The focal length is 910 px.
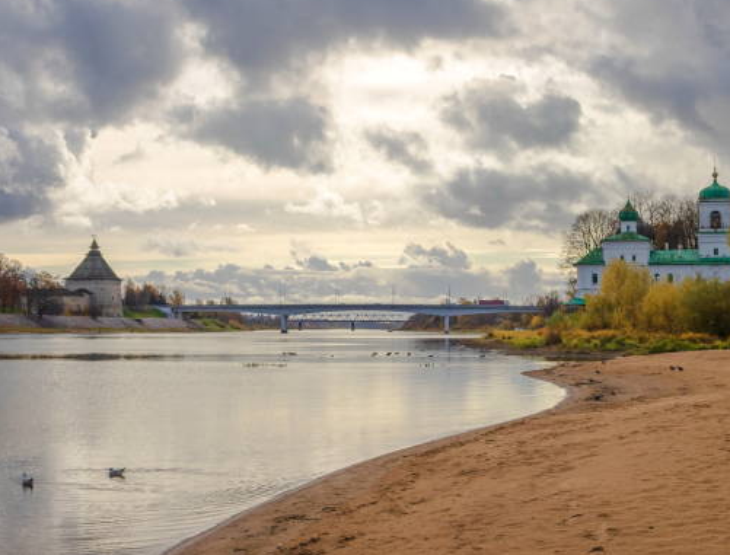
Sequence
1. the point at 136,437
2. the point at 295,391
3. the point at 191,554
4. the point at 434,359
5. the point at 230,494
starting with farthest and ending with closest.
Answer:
the point at 434,359 > the point at 295,391 > the point at 136,437 > the point at 230,494 > the point at 191,554

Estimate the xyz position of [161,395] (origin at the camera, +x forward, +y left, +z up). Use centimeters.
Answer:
(4181, 945, -547)

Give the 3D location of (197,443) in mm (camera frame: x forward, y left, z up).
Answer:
(25455, 4722, -4682)

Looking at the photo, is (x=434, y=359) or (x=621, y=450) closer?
(x=621, y=450)

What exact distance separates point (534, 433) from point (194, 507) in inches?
325

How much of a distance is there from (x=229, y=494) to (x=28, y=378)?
39.1m

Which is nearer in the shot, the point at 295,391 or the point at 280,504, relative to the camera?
the point at 280,504

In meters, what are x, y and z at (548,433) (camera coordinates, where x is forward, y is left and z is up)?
(20.37, -4.11, -3.49)

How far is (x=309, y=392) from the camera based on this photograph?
141ft

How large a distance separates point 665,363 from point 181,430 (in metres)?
28.4

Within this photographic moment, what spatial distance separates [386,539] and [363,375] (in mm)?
44915

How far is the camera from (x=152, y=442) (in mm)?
25929

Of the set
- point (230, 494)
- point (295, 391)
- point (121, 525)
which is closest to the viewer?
point (121, 525)

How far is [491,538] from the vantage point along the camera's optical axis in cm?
1049

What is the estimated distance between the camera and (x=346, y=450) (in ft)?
77.3

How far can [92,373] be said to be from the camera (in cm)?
5746

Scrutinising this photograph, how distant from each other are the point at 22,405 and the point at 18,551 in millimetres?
24719

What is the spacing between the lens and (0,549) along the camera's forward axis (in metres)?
13.8

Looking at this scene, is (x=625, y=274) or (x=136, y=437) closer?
(x=136, y=437)

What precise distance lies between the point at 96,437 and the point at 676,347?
4439 cm

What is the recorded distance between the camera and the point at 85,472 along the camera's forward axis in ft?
67.7

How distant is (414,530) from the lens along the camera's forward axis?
11.7 meters

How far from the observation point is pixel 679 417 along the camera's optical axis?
19481 millimetres
